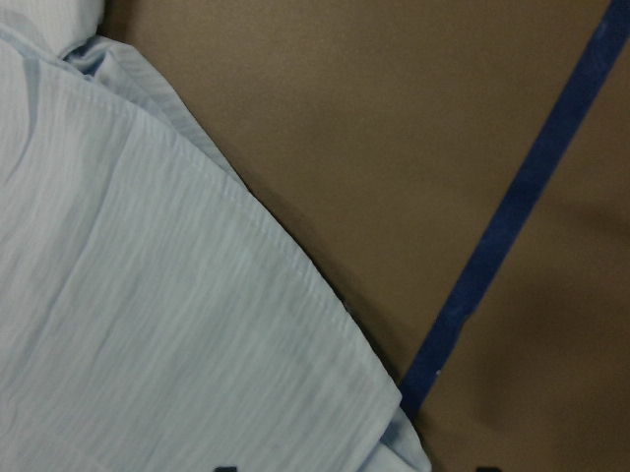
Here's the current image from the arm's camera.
Q1. Of the spot at pixel <220, 189> and the spot at pixel <613, 279>, which is a longer way from the camera?
A1. the spot at pixel <220, 189>

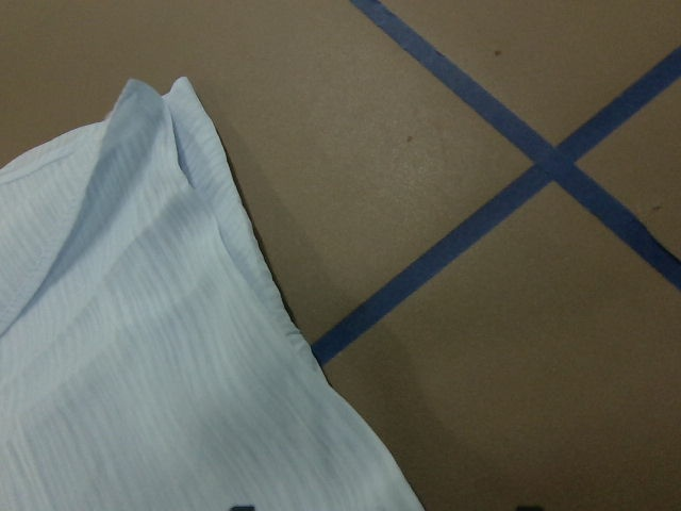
Q2. Of the spot at pixel <438, 137> and the spot at pixel <610, 211>, which is a longer way from the camera?
A2. the spot at pixel <438, 137>

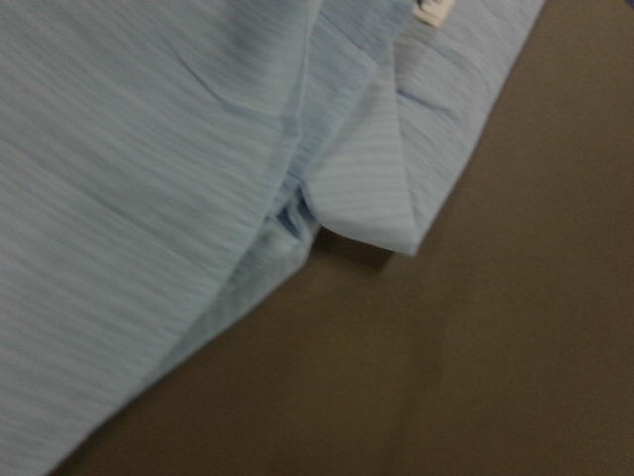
Q3. Of the spot at pixel <606, 14> and the spot at pixel <210, 236>, which is a longer way from the camera?
A3. the spot at pixel <606, 14>

